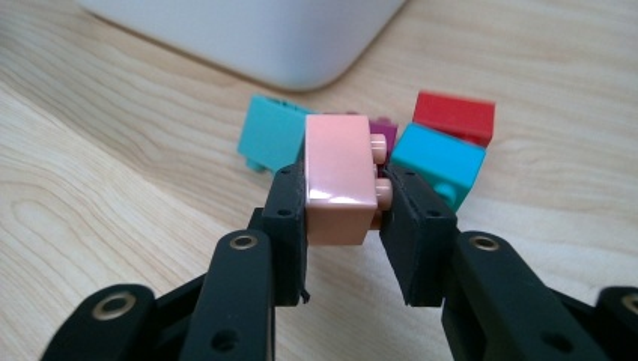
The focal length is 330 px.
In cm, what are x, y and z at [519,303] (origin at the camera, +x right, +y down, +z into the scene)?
(3.4, 2.0, 5.4)

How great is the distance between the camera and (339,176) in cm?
9.0

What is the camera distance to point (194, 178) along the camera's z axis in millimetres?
167

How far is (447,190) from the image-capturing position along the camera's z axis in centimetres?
12.0

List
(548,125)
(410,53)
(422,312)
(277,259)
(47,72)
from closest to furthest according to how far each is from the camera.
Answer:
(277,259), (422,312), (548,125), (410,53), (47,72)

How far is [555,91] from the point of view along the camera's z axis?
178 millimetres

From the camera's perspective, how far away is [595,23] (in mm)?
204

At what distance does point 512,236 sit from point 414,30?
0.146 meters

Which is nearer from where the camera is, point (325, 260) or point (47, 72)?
point (325, 260)

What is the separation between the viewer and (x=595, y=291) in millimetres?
124

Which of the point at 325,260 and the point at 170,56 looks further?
the point at 170,56

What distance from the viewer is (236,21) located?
0.504 ft

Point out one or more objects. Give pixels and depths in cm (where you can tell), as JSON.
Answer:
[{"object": "teal brick", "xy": [271, 134], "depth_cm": 14.7}, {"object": "pink brick", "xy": [340, 176], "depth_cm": 9.0}, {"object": "magenta brick", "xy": [385, 134]}, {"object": "red brick", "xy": [455, 115], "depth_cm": 13.4}]

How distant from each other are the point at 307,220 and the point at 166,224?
0.094 m

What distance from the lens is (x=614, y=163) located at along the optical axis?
15.2cm

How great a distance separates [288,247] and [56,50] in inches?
10.61

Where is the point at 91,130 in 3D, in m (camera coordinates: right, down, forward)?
(-0.134, -0.030, 0.192)
